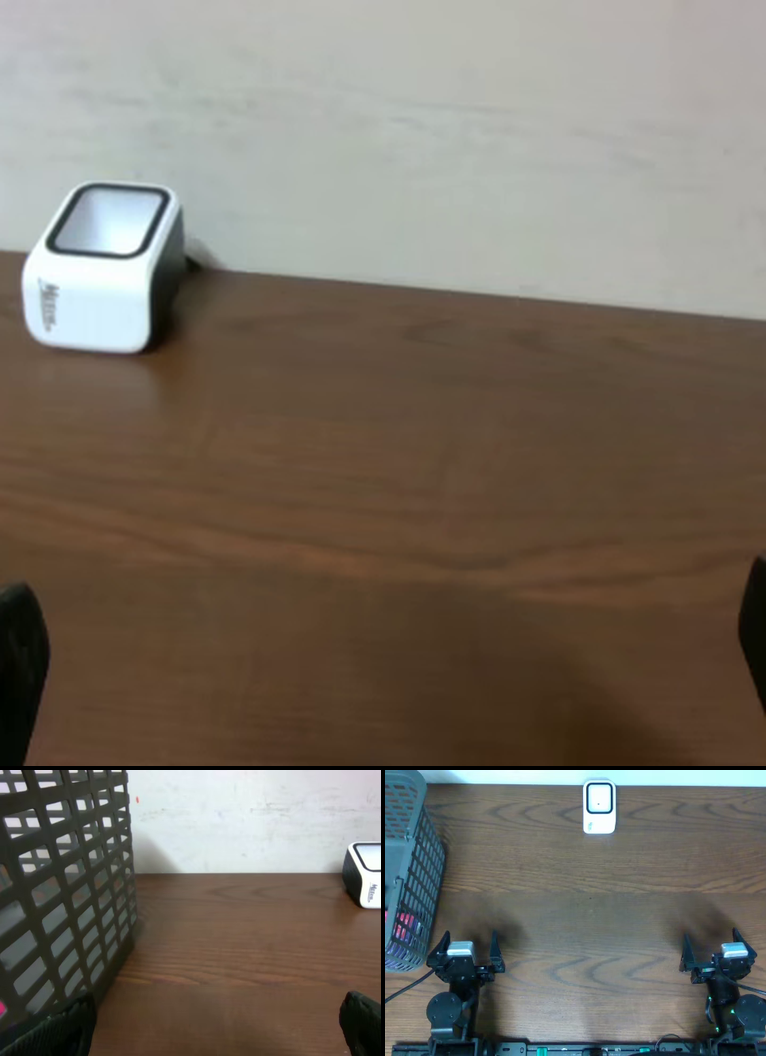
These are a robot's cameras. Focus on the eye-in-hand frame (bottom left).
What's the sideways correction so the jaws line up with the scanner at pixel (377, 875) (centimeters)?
Right: 27.1 cm
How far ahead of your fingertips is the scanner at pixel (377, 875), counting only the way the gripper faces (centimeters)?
Roughly 34.7 cm
